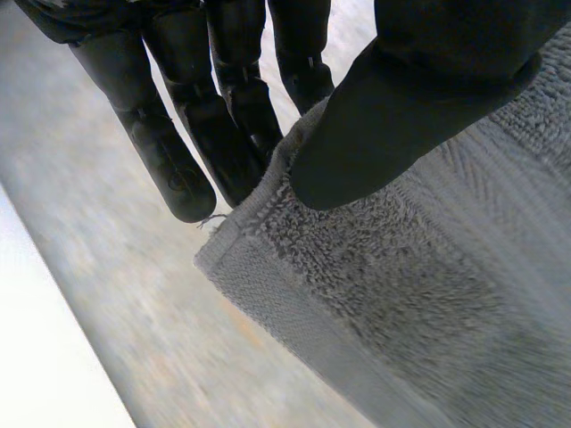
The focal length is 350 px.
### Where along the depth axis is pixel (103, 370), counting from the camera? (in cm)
57 cm

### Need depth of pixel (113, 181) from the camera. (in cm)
69 cm

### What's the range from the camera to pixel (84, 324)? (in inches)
24 in

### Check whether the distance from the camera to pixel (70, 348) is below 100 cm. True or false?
true

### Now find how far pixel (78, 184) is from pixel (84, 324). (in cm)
28 cm

